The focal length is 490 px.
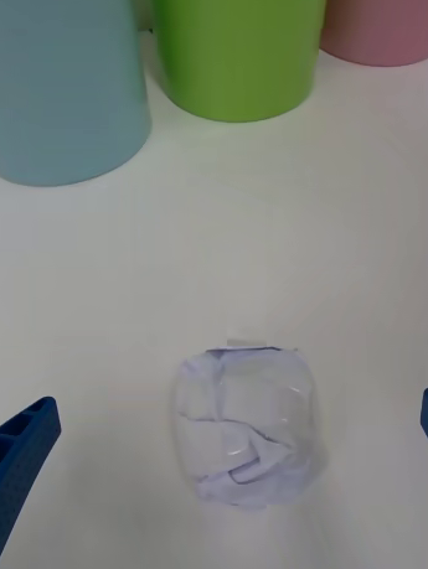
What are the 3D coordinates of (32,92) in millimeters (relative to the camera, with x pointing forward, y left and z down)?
(329, 121, -129)

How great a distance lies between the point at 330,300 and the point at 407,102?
0.817 feet

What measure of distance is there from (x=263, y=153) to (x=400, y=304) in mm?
179

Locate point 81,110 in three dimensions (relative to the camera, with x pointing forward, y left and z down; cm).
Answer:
(35.2, 9.5, -12.5)

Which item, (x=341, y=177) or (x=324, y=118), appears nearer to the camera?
(x=341, y=177)

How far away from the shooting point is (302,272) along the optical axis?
12.87 inches

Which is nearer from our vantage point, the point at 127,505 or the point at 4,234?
the point at 127,505

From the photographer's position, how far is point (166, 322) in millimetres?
309

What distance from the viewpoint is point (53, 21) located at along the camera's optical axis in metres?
0.30

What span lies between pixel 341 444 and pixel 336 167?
0.751ft

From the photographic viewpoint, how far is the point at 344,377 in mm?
276

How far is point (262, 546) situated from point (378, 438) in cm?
8.0

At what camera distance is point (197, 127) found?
435 mm

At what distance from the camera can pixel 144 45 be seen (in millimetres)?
527

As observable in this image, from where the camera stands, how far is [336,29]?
0.47 meters

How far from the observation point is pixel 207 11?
36.0 cm

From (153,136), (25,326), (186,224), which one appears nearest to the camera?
(25,326)

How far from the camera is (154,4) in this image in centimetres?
39.3

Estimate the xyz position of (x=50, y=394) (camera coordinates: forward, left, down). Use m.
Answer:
(0.284, 0.092, 0.062)

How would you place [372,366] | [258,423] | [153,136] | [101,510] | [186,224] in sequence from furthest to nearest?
1. [153,136]
2. [186,224]
3. [372,366]
4. [101,510]
5. [258,423]

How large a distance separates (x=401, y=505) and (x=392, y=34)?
0.42 m

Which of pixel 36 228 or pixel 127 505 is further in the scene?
pixel 36 228

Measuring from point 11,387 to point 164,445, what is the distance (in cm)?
9.8
